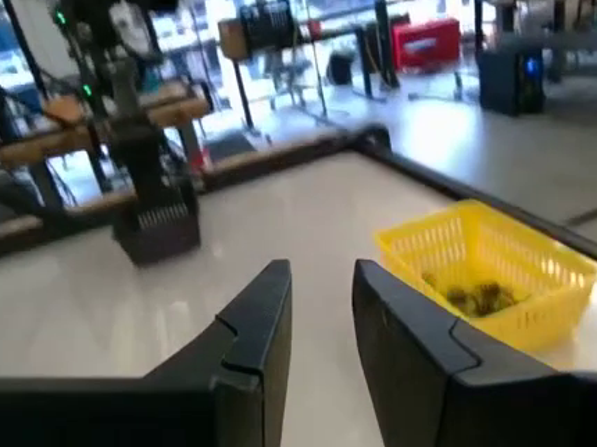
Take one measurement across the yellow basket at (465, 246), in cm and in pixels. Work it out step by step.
Physical size ~ 15.9 cm
Opposite edges: (404, 224), (579, 318)
Apparent size = sqrt((579 - 404)**2 + (318 - 224)**2) = 199 px
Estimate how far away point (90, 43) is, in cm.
54.6
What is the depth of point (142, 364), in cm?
39.1
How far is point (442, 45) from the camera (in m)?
3.745
